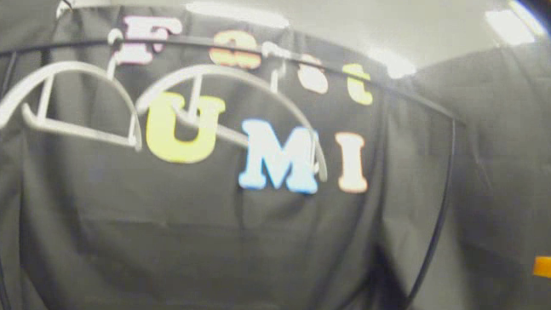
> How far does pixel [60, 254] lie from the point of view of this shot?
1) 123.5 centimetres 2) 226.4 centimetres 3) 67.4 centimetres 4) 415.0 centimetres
3
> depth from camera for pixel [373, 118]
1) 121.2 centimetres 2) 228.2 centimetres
1
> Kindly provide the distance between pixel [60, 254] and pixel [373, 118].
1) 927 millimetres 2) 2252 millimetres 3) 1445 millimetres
3
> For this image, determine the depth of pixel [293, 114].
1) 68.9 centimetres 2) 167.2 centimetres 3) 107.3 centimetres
3
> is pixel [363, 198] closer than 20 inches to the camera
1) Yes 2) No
2
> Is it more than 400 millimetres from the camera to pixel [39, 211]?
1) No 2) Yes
2
